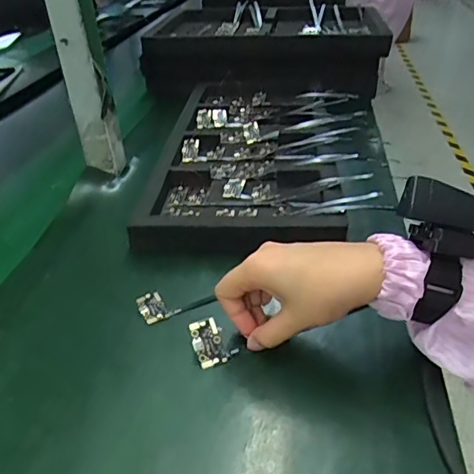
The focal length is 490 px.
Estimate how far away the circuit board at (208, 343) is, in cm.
38.1
